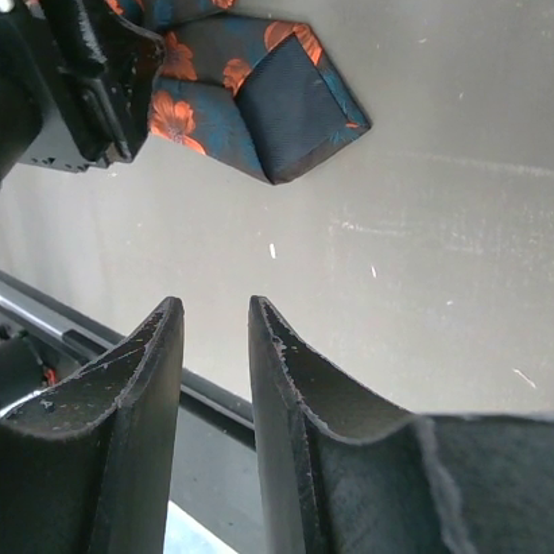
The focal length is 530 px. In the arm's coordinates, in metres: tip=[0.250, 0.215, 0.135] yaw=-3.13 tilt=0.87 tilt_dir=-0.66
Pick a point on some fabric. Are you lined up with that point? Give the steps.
Fabric: at (252, 96)
Going straight down, the gripper lands at: (406, 205)
Error right in the image ≈ -0.084 m
Error up in the image ≈ 0.040 m
Image right, in the arm's axes = (cos(yaw), sin(yaw)) = (cos(-3.13), sin(-3.13)) = (-1.000, -0.012)
Image up, in the arm's axes = (-sin(yaw), cos(yaw)) = (0.012, -1.000)
Move = error right × image right + error up × image up = -0.084 × (-1.000, -0.012) + 0.040 × (0.012, -1.000) = (0.084, -0.039) m
New position = tip + move = (0.250, 0.215) + (0.084, -0.039) = (0.334, 0.176) m
Length of the move = √(0.084² + (-0.039)²) = 0.093 m
Lined up (within 0.02 m)? 0.093 ≥ 0.02, so no
